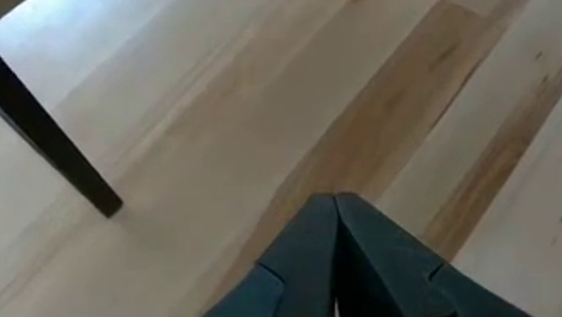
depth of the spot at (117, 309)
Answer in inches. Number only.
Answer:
10.2
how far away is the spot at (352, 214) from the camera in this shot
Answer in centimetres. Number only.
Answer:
9.4
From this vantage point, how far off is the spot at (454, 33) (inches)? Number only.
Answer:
12.3
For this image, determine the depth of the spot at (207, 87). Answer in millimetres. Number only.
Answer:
311
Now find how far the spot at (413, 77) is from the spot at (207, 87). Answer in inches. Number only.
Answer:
4.6
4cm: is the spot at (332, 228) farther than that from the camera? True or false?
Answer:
true
